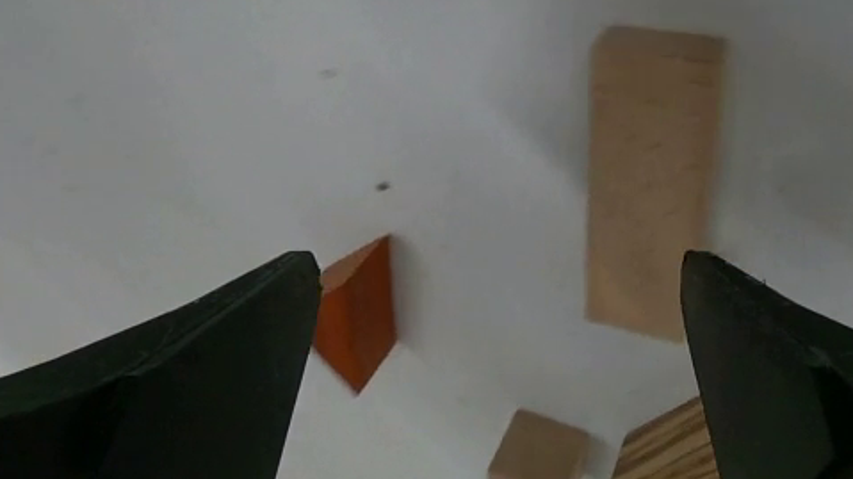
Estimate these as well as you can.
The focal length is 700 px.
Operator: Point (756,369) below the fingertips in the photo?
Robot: Yes.
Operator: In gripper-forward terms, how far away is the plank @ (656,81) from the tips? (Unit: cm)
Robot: 3.9 cm.
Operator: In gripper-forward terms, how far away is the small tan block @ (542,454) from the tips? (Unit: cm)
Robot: 0.5 cm.
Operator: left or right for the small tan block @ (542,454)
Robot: Right.
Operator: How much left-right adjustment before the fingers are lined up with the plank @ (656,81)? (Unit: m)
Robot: Right: 0.037 m.
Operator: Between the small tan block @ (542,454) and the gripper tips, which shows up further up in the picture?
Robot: The gripper tips.
